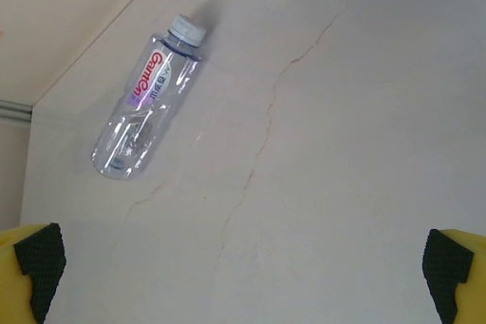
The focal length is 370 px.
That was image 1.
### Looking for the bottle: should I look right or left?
Left

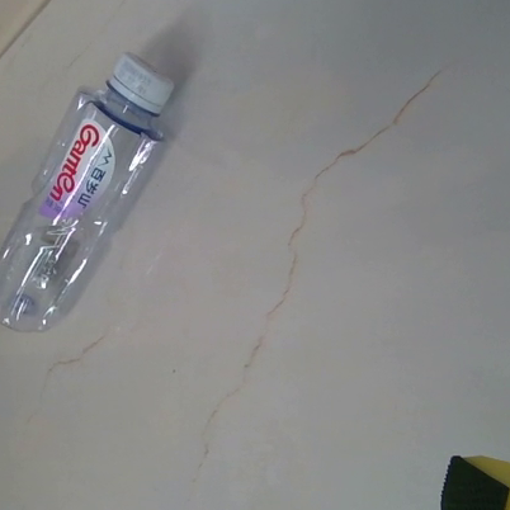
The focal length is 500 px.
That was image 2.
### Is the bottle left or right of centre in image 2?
Left

